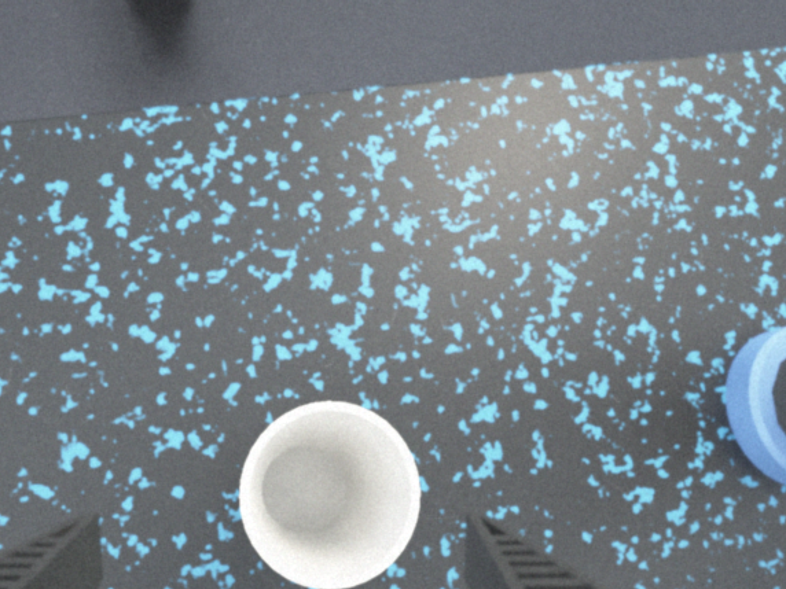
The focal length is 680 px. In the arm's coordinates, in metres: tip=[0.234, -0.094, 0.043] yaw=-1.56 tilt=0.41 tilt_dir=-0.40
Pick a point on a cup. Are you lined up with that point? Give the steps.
Cup: at (330, 494)
Going straight down, the gripper lands at: (251, 512)
Offset right in the picture ≈ 0.041 m
Offset up in the picture ≈ 0.005 m
Picture right, in the arm's axes = (cos(yaw), sin(yaw)) = (cos(-1.56), sin(-1.56)) = (0.011, -1.000)
Picture up, in the arm's axes = (-sin(yaw), cos(yaw)) = (1.000, 0.011)
Move = offset right × picture right + offset up × picture up = 0.041 × (0.011, -1.000) + 0.005 × (1.000, 0.011) = (0.005, -0.041) m
Goal = tip + move = (0.234, -0.094) + (0.005, -0.041) = (0.239, -0.135) m
Distance to move = √(0.005² + (-0.041)²) = 0.041 m
Lined up (within 0.02 m)? 0.041 ≥ 0.02, so no
